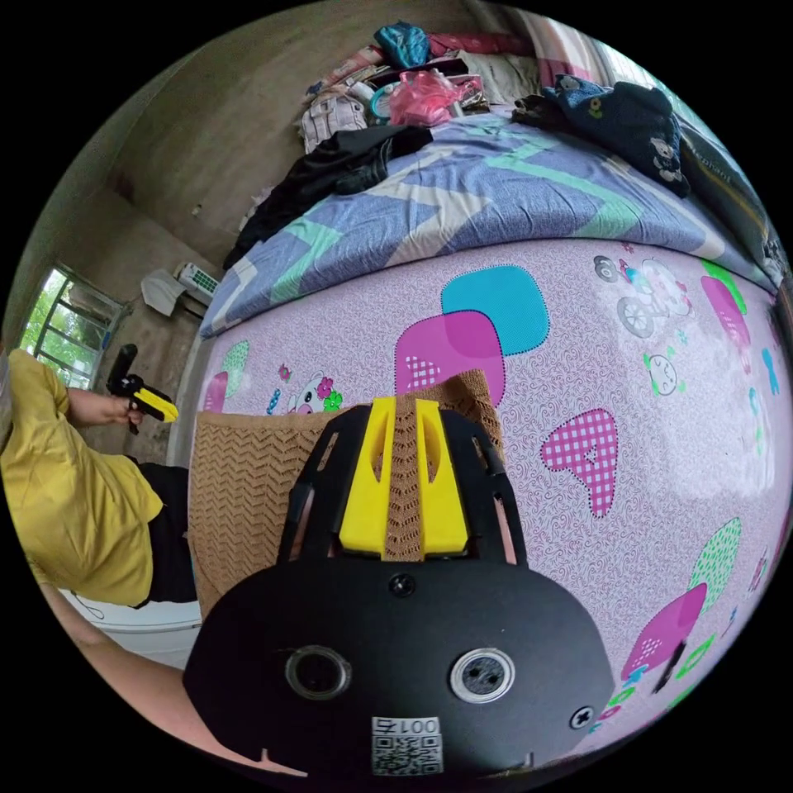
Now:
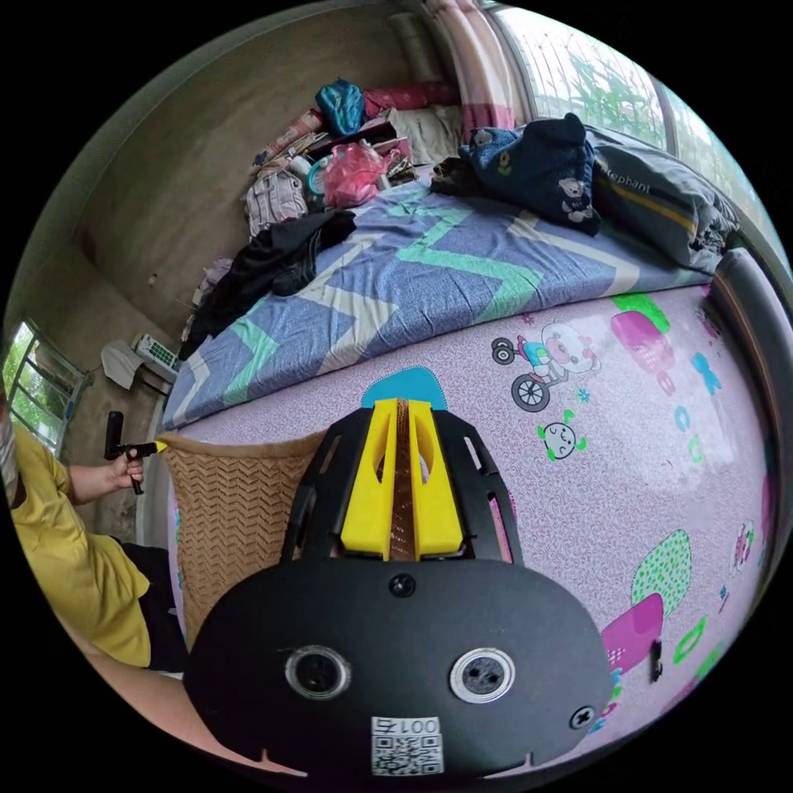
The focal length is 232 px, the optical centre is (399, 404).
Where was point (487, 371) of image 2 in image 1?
[591, 283]
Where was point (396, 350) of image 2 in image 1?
[486, 247]
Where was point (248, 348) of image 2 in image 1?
[304, 242]
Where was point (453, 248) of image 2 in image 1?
[547, 164]
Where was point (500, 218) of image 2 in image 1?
[591, 154]
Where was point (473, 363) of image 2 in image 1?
[575, 272]
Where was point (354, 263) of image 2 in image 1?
[434, 166]
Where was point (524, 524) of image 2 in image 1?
[624, 461]
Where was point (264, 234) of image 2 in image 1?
[327, 141]
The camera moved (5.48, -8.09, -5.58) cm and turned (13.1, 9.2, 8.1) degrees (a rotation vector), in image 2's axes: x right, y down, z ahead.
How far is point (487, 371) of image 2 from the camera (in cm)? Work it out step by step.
Same point in image 1: (591, 283)
Lens distortion: too large to triangulate
Depth ≈ 34.4 cm
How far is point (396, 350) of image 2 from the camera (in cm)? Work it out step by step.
Same point in image 1: (486, 247)
Lens distortion: too large to triangulate
Depth ≈ 41.4 cm
